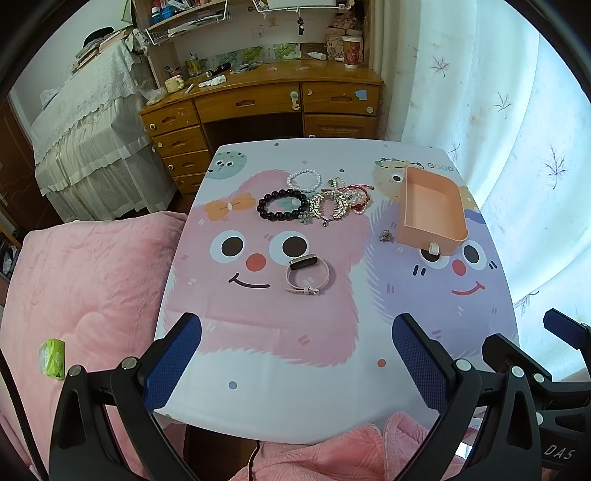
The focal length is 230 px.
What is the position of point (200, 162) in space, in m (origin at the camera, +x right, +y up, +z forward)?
(-0.528, 0.496, 1.138)

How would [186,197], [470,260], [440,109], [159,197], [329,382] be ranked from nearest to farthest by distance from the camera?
[329,382], [470,260], [440,109], [159,197], [186,197]

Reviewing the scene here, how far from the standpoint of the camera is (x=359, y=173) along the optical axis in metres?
0.478

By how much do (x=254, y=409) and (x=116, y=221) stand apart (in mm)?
827

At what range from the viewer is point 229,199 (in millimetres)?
465

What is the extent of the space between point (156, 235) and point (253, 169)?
0.377 meters

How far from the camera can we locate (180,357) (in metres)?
0.083

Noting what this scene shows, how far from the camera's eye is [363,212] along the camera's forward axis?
0.417 metres

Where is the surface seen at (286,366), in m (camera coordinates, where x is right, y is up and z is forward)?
(-0.011, -0.161, 0.290)

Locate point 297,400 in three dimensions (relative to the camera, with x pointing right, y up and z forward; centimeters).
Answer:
(0.5, -20.4, 26.3)

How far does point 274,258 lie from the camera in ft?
1.252

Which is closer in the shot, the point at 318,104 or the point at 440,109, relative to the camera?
the point at 440,109

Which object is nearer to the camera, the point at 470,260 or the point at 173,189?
the point at 470,260

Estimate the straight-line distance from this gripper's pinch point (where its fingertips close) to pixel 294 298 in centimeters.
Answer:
21.5

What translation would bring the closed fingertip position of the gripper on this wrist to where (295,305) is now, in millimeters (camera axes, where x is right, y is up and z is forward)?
(2, -47, 206)

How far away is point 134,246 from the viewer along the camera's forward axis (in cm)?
58.6

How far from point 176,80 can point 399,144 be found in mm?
1100

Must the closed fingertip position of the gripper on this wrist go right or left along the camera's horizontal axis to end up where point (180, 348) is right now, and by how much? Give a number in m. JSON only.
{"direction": "left", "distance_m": 0.050}

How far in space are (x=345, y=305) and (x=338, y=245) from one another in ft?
0.350

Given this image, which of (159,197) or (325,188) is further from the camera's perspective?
(159,197)

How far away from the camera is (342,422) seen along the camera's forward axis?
240 millimetres

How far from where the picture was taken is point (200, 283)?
36.8 centimetres

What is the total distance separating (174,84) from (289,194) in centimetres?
103.1

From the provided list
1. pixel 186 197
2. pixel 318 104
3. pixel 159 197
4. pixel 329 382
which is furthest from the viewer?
pixel 186 197

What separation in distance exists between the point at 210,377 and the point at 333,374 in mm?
181

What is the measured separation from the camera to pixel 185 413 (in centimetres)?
25.4

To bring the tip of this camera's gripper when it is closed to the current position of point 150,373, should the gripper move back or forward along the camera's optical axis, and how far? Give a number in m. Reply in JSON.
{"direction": "back", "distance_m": 0.069}
